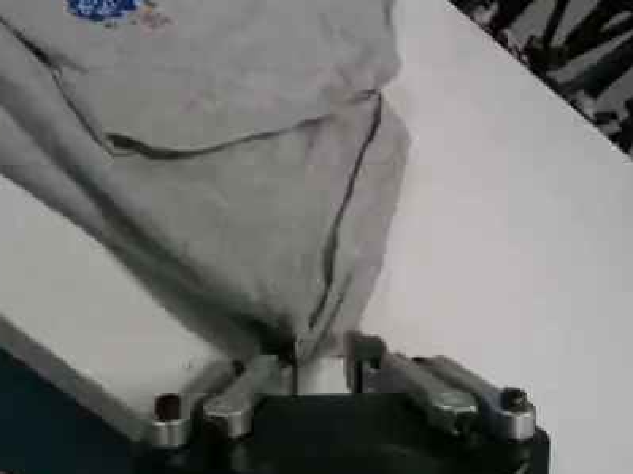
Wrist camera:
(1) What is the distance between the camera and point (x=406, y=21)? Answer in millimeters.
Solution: Estimated at 522 millimeters.
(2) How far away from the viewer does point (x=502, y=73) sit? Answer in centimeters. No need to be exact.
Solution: I'd say 58 centimeters.
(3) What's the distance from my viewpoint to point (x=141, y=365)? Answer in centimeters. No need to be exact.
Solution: The depth is 21 centimeters.
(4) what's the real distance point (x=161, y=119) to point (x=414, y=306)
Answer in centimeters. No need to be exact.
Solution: 17 centimeters or so.
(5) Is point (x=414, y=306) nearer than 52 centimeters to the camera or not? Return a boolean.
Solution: True
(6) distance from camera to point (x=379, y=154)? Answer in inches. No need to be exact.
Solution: Point (x=379, y=154) sits about 14 inches away.
